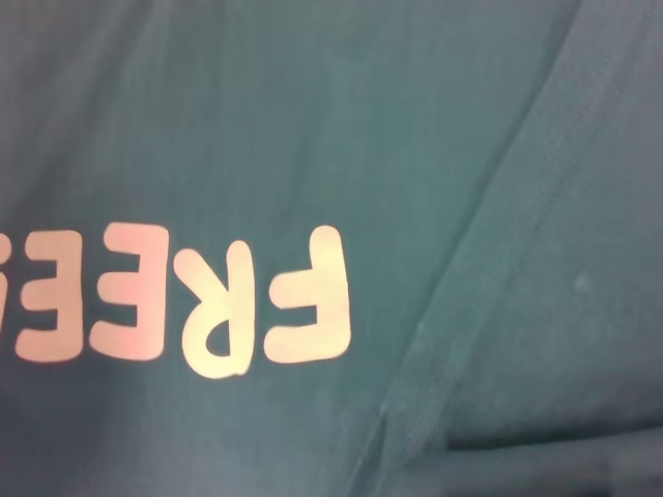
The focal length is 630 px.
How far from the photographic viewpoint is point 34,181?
0.933ft

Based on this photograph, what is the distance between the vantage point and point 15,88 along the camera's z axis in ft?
0.966

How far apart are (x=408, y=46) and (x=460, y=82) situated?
0.025 metres

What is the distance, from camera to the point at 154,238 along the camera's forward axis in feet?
0.850

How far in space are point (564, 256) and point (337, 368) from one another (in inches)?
3.41

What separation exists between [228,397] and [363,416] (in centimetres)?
5.4

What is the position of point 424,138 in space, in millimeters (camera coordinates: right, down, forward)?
(31, -40, 224)

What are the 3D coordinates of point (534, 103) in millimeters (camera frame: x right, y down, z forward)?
(66, -49, 212)

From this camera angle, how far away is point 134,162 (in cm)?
26.7

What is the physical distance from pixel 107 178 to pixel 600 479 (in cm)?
21.9

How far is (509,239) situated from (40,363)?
20.2 cm

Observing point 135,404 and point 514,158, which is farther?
point 135,404

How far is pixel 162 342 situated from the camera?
0.253 metres

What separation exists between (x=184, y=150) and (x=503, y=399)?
15.6cm

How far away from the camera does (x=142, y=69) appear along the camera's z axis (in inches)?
10.65

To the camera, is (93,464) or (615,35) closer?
(615,35)

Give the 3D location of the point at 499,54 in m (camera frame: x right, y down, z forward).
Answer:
(0.056, -0.068, 0.218)

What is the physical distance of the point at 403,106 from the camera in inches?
8.98

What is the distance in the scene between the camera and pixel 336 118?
23.7 centimetres

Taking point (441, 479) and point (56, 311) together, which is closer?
point (441, 479)

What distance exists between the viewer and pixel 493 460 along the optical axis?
204 mm
